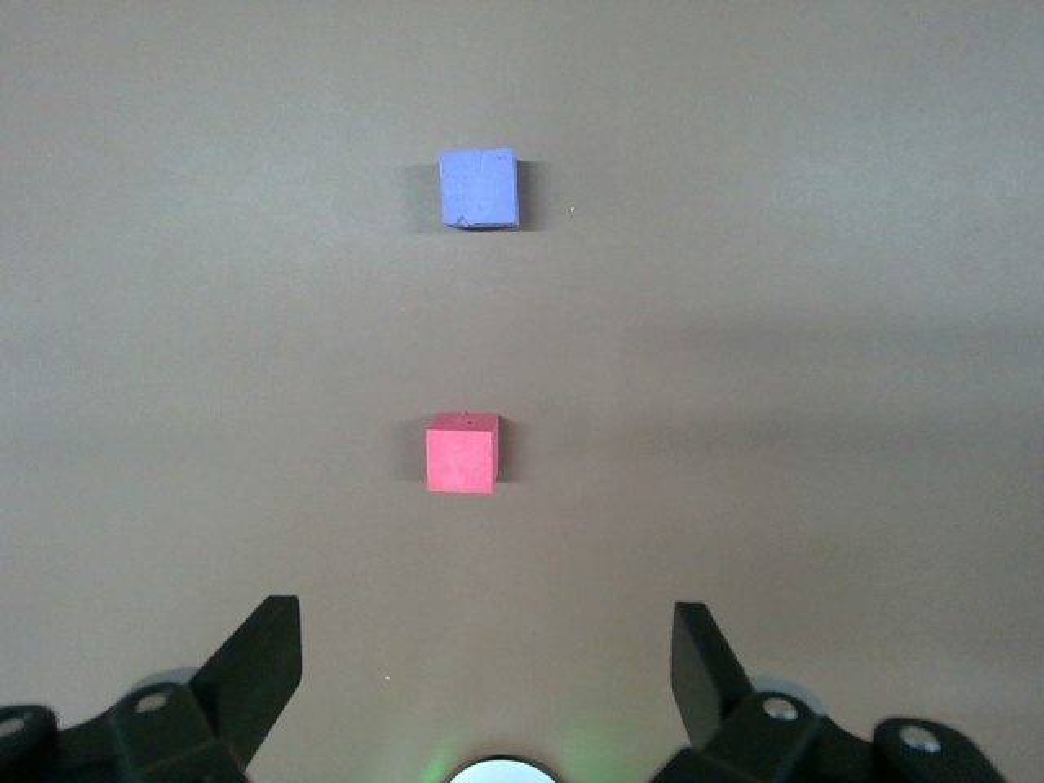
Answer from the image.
1. Could you tell me the width of the purple-blue block at column 480, row 178, in m?
0.061 metres
2. Let me know the depth of the purple-blue block at column 480, row 178. Measure in m.
0.517 metres
